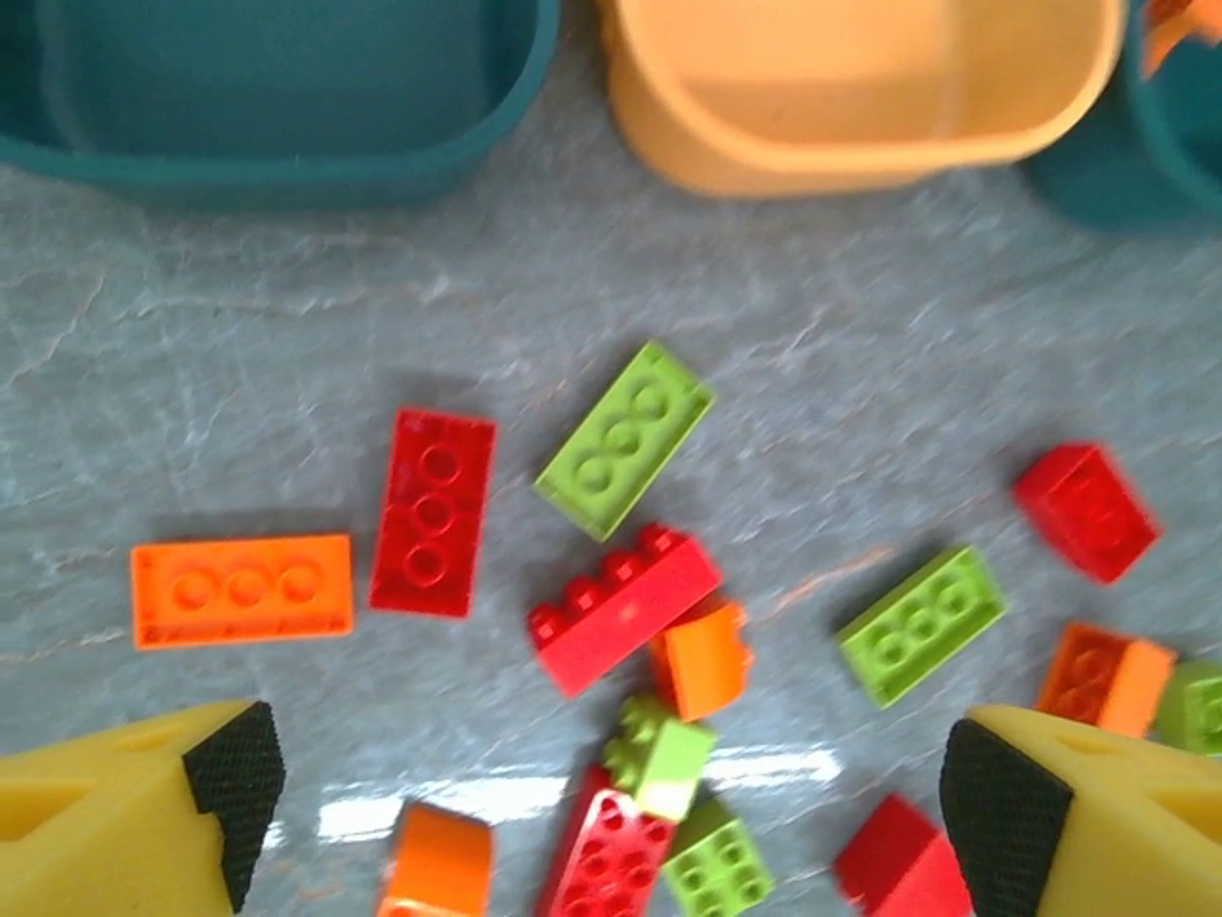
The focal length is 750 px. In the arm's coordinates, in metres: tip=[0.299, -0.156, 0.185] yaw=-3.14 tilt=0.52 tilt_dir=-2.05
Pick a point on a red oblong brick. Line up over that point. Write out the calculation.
Red oblong brick: pixel (432, 511)
Spot straight below the gripper: (490, 562)
Offset right in the image ~ -0.020 m
Offset up in the image ~ 0.019 m
Image right, in the arm's axes = (cos(yaw), sin(yaw)) = (cos(-3.14), sin(-3.14)) = (-1.000, -0.002)
Image up, in the arm's axes = (-sin(yaw), cos(yaw)) = (0.002, -1.000)
Move = offset right * image right + offset up * image up = -0.020 * (-1.000, -0.002) + 0.019 * (0.002, -1.000) = (0.020, -0.019) m
Goal = tip + move = (0.299, -0.156) + (0.020, -0.019) = (0.319, -0.175) m
Length of the move = sqrt(0.020**2 + (-0.019)**2) = 0.028 m
Lined up before moving (within 0.02 m)? 0.028 >= 0.02, so no
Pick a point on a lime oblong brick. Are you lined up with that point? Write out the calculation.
Lime oblong brick: pixel (623, 438)
Spot straight below the gripper: (490, 562)
Offset right in the image ~ 0.046 m
Offset up in the image ~ 0.042 m
Image right, in the arm's axes = (cos(yaw), sin(yaw)) = (cos(-3.14), sin(-3.14)) = (-1.000, -0.002)
Image up, in the arm's axes = (-sin(yaw), cos(yaw)) = (0.002, -1.000)
Move = offset right * image right + offset up * image up = 0.046 * (-1.000, -0.002) + 0.042 * (0.002, -1.000) = (-0.046, -0.042) m
Goal = tip + move = (0.299, -0.156) + (-0.046, -0.042) = (0.253, -0.198) m
Length of the move = sqrt((-0.046)**2 + (-0.042)**2) = 0.062 m
Lined up (within 0.02 m)? 0.062 >= 0.02, so no
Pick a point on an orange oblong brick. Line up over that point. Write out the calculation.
Orange oblong brick: pixel (241, 589)
Spot straight below the gripper: (490, 562)
Offset right in the image ~ -0.079 m
Offset up in the image ~ -0.004 m
Image right, in the arm's axes = (cos(yaw), sin(yaw)) = (cos(-3.14), sin(-3.14)) = (-1.000, -0.002)
Image up, in the arm's axes = (-sin(yaw), cos(yaw)) = (0.002, -1.000)
Move = offset right * image right + offset up * image up = -0.079 * (-1.000, -0.002) + (-0.004) * (0.002, -1.000) = (0.079, 0.004) m
Goal = tip + move = (0.299, -0.156) + (0.079, 0.004) = (0.378, -0.152) m
Length of the move = sqrt(0.079**2 + 0.004**2) = 0.079 m
Lined up before moving (within 0.02 m)? 0.079 >= 0.02, so no
